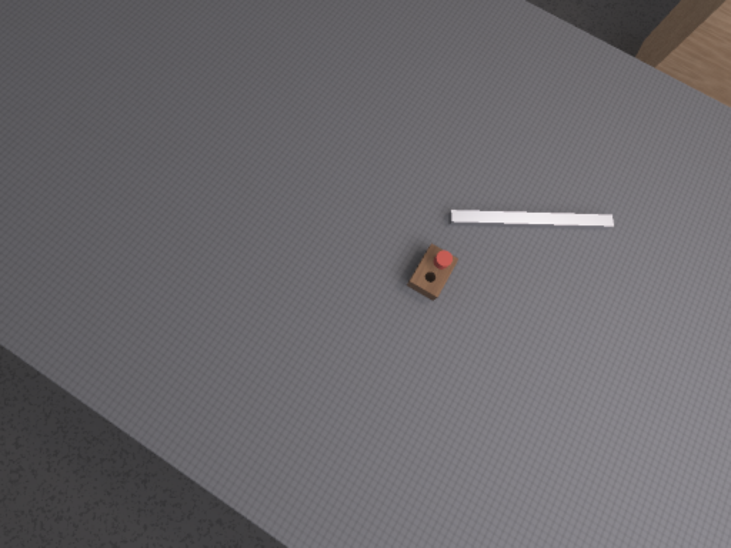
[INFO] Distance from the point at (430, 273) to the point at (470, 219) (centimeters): 10.6cm
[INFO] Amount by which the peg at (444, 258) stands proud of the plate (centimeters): 1.8cm
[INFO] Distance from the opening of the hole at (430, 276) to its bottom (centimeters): 2.6cm
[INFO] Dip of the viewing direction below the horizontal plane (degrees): 76 degrees
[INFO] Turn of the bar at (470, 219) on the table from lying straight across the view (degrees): 1 degree
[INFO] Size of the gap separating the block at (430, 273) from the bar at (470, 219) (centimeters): 5.1cm
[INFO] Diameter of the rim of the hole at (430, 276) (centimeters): 1.5cm
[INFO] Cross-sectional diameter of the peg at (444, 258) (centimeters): 2.2cm
